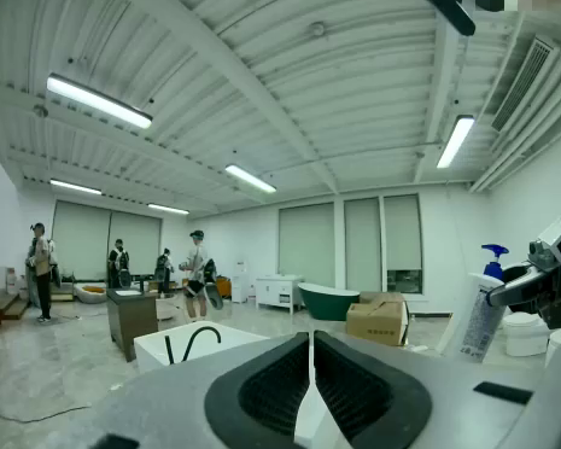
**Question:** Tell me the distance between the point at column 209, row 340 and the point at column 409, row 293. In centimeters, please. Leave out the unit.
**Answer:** 373.0

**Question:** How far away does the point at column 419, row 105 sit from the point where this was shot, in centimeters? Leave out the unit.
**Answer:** 154.4

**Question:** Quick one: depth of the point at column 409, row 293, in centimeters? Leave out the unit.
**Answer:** 303.0

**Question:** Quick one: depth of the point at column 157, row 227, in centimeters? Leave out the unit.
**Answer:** 546.9

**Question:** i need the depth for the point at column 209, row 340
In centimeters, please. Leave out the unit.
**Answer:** 123.7

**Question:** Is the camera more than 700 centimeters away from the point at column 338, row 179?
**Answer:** no

